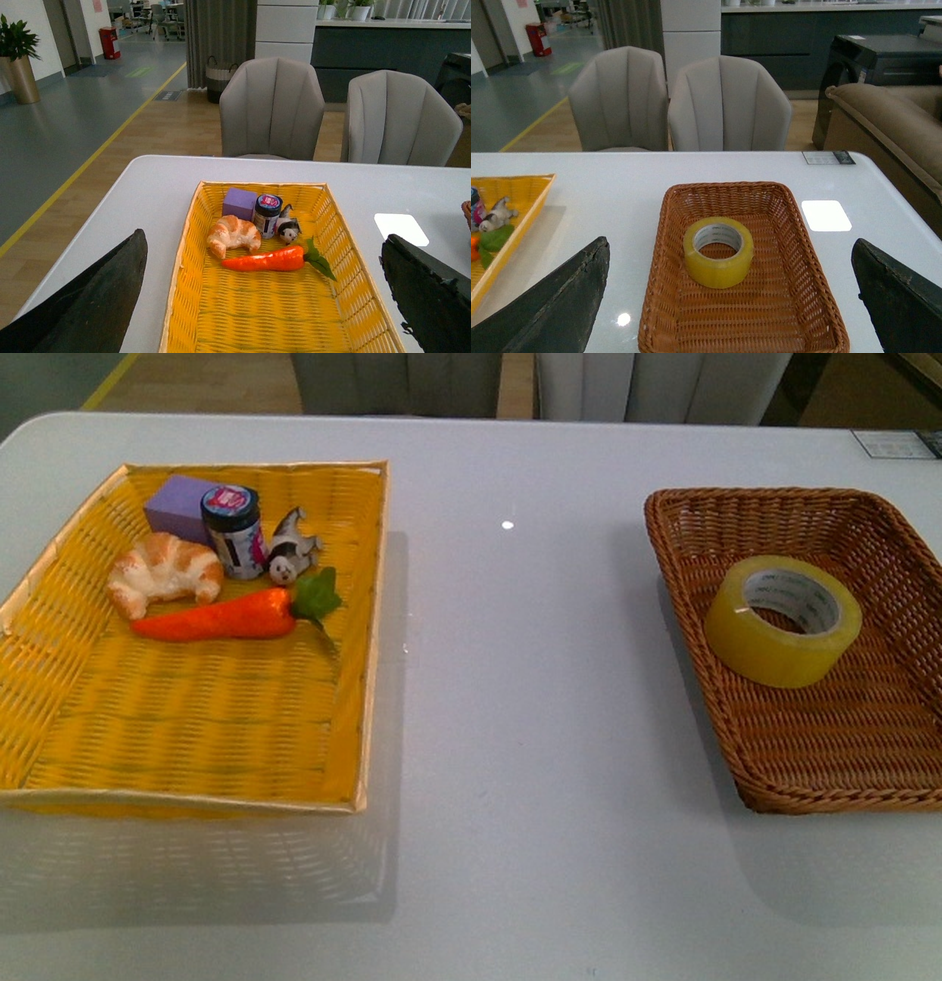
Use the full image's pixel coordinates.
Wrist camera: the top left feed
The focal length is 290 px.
Does the bright yellow tray basket at (184, 273) lie left or right of the jaws? -> Left.
image from the wrist: is it up or down to get on the bright yellow tray basket at (184, 273) -> Down.
Approach-axis distance from fingertips to the bright yellow tray basket at (184, 273), please. -> 9.2 inches.
